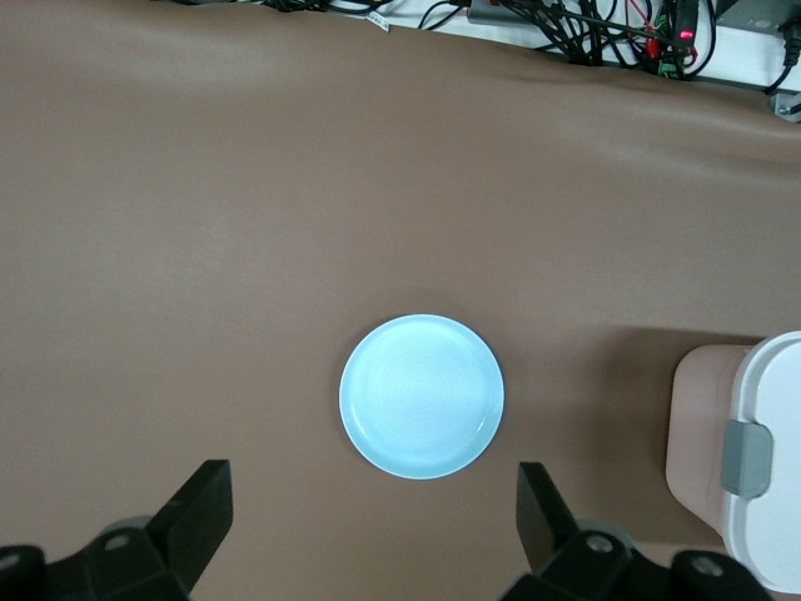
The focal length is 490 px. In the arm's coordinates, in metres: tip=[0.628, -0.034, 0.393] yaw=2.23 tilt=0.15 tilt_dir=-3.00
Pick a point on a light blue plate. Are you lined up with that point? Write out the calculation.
Light blue plate: at (421, 391)
Spot straight below the gripper: (371, 374)
Gap right in the image ≈ 0.056 m
Gap up in the image ≈ -0.021 m
Image right, in the arm's axes = (cos(yaw), sin(yaw)) = (cos(2.23), sin(2.23)) = (-0.612, 0.790)
Image up, in the arm's axes = (-sin(yaw), cos(yaw)) = (-0.790, -0.612)
Move = gap right * image right + gap up * image up = 0.056 * (-0.612, 0.790) + (-0.021) * (-0.790, -0.612) = (-0.018, 0.057) m
New position = tip + move = (0.628, -0.034) + (-0.018, 0.057) = (0.610, 0.023) m
Distance to move = sqrt((-0.018)^2 + 0.057^2) = 0.060 m
Lined up (within 0.02 m)? 0.060 >= 0.02, so no
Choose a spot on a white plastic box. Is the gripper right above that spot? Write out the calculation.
White plastic box: at (735, 412)
Spot straight below the gripper: (371, 374)
Gap right in the image ≈ 0.328 m
Gap up in the image ≈ -0.030 m
Image right, in the arm's axes = (cos(yaw), sin(yaw)) = (cos(2.23), sin(2.23)) = (-0.612, 0.790)
Image up, in the arm's axes = (-sin(yaw), cos(yaw)) = (-0.790, -0.612)
Move = gap right * image right + gap up * image up = 0.328 * (-0.612, 0.790) + (-0.030) * (-0.790, -0.612) = (-0.177, 0.277) m
New position = tip + move = (0.628, -0.034) + (-0.177, 0.277) = (0.451, 0.243) m
Distance to move = sqrt((-0.177)^2 + 0.277^2) = 0.329 m
Lined up (within 0.02 m)? 0.329 >= 0.02, so no
